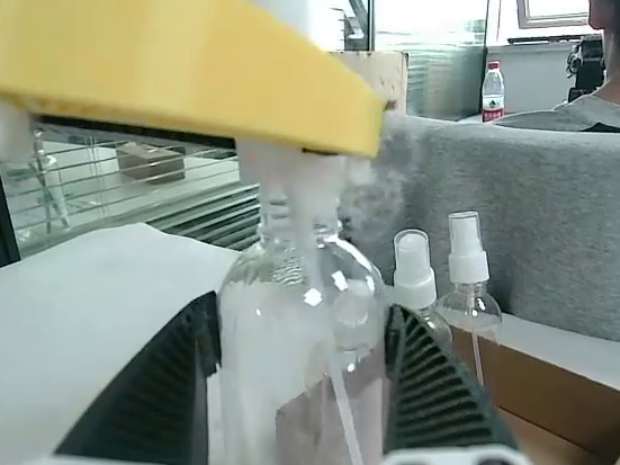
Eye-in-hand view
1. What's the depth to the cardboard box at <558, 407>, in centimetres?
31.6 centimetres
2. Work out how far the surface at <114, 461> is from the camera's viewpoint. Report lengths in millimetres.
77 millimetres
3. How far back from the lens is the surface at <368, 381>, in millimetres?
131 millimetres
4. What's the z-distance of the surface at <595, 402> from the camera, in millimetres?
298 millimetres
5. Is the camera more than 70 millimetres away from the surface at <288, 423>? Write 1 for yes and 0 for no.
1
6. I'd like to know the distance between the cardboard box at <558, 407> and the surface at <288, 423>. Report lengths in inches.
10.0 inches
